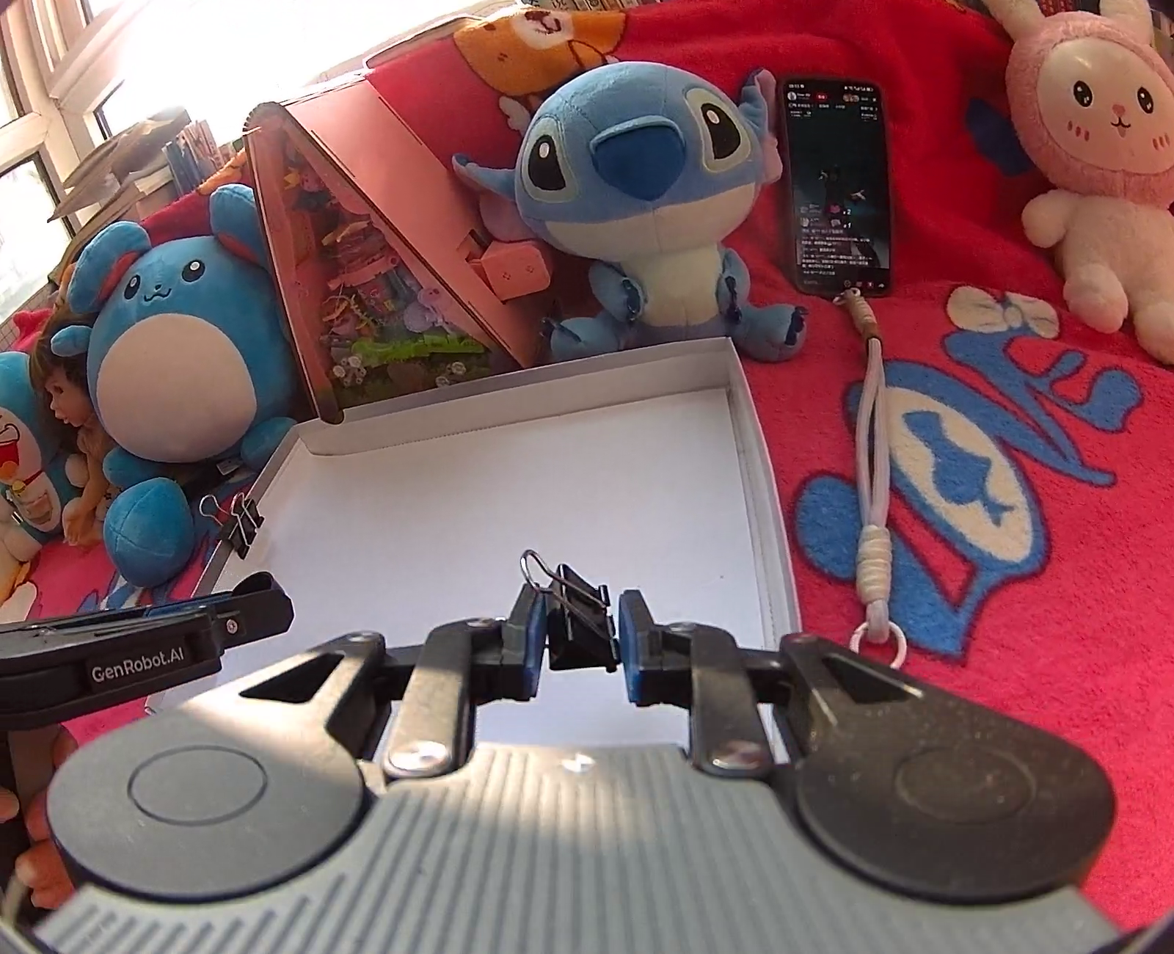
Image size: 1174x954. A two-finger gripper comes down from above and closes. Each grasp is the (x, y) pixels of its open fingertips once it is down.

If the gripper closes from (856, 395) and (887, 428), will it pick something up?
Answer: No

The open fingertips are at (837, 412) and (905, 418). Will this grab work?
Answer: Yes

